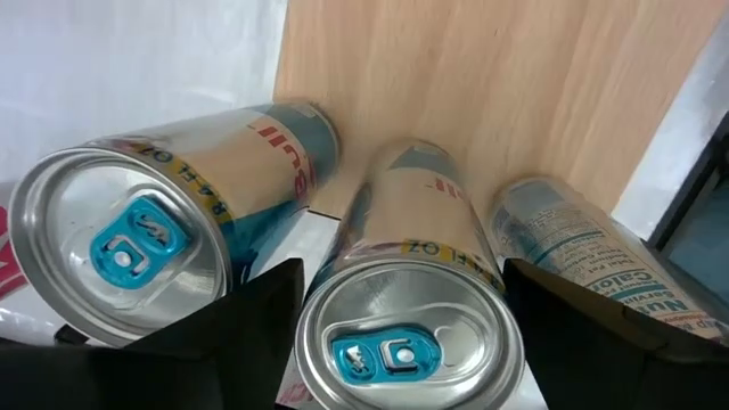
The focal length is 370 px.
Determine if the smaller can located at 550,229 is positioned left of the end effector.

no

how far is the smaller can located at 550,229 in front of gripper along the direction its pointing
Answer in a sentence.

The forward offset of the smaller can located at 550,229 from the gripper's fingertips along the approach axis is 4 cm.

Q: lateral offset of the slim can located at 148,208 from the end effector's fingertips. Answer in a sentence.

Taken left-right from the claw, the slim can located at 148,208 is located 6 cm left.

